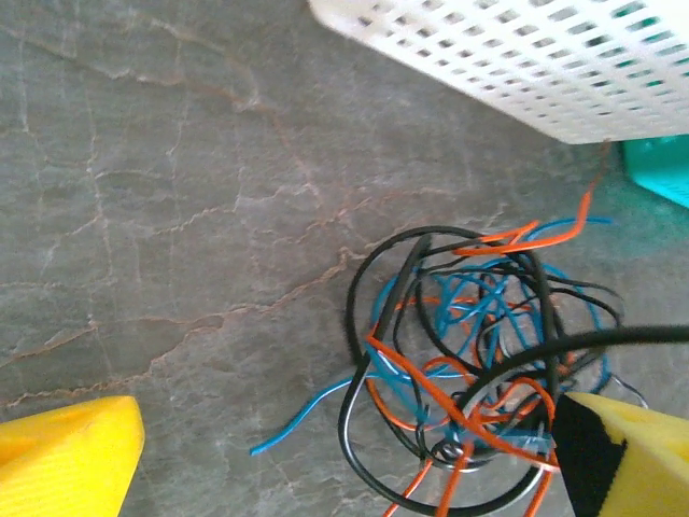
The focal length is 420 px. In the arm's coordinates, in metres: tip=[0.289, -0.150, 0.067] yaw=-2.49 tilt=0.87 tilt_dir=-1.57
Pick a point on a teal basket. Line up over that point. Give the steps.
Teal basket: at (657, 162)
Where the gripper would land: (249, 394)
Error right in the image ~ 0.275 m
Error up in the image ~ 0.135 m
Image right, in the arm's axes = (cos(yaw), sin(yaw)) = (cos(-2.49), sin(-2.49)) = (-0.795, -0.606)
Image up, in the arm's axes = (-sin(yaw), cos(yaw)) = (0.606, -0.795)
Move = error right * image right + error up * image up = 0.275 * (-0.795, -0.606) + 0.135 * (0.606, -0.795) = (-0.137, -0.274) m
Goal = tip + move = (0.289, -0.150) + (-0.137, -0.274) = (0.152, -0.424) m
Length of the move = sqrt((-0.137)**2 + (-0.274)**2) = 0.306 m
Lined up before the move (within 0.02 m)? 0.306 >= 0.02, so no
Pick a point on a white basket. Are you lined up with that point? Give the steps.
White basket: at (587, 70)
Where the gripper would land: (249, 394)
Error right in the image ~ 0.107 m
Error up in the image ~ 0.119 m
Image right, in the arm's axes = (cos(yaw), sin(yaw)) = (cos(-2.49), sin(-2.49)) = (-0.795, -0.606)
Image up, in the arm's axes = (-sin(yaw), cos(yaw)) = (0.606, -0.795)
Move = error right * image right + error up * image up = 0.107 * (-0.795, -0.606) + 0.119 * (0.606, -0.795) = (-0.013, -0.159) m
Goal = tip + move = (0.289, -0.150) + (-0.013, -0.159) = (0.276, -0.309) m
Length of the move = sqrt((-0.013)**2 + (-0.159)**2) = 0.160 m
Lined up (within 0.02 m)? 0.160 >= 0.02, so no
